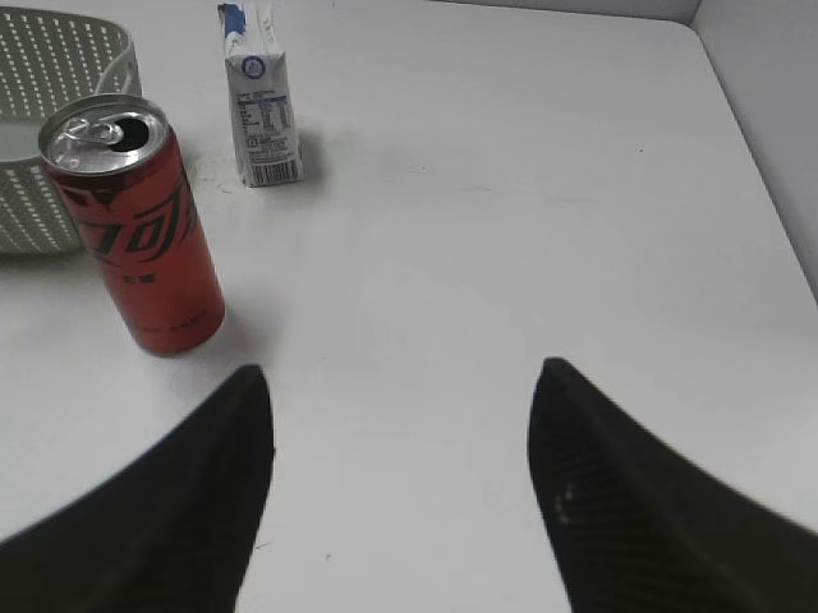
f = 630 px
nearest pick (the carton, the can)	can
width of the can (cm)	5.4
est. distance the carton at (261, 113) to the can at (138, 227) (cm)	15.1
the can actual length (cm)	14.6
